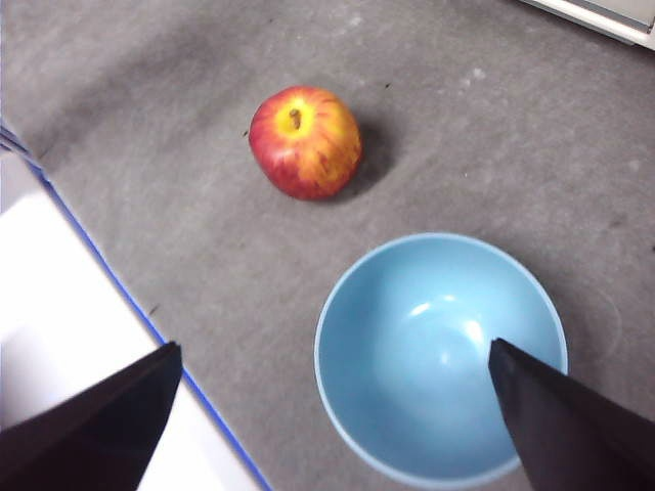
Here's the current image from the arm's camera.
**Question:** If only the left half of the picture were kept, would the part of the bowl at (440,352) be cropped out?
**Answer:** yes

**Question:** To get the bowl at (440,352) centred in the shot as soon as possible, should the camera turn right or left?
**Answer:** right

